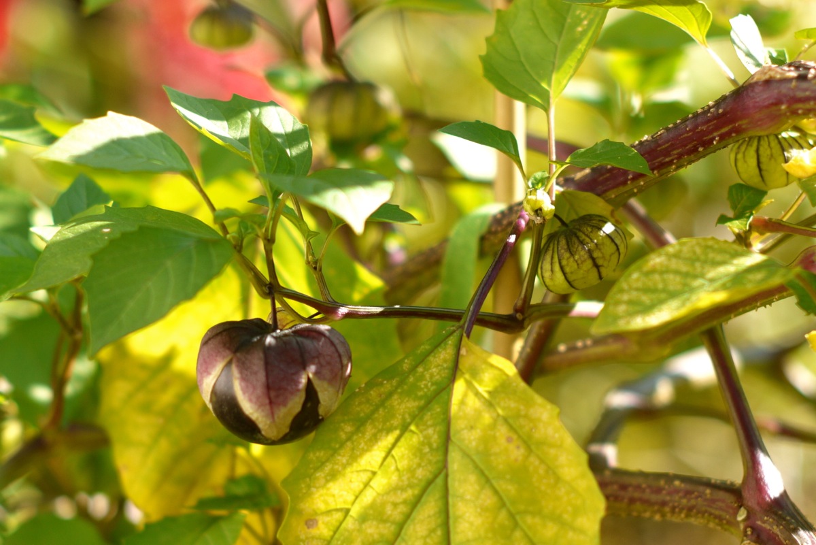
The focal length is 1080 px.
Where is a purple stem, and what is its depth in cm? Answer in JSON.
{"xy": [494, 273], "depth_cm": 27.7}
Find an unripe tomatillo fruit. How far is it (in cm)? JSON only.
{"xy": [273, 377], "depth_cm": 26.5}
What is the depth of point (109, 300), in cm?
23.5
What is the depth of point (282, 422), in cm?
26.8
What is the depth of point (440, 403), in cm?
27.6
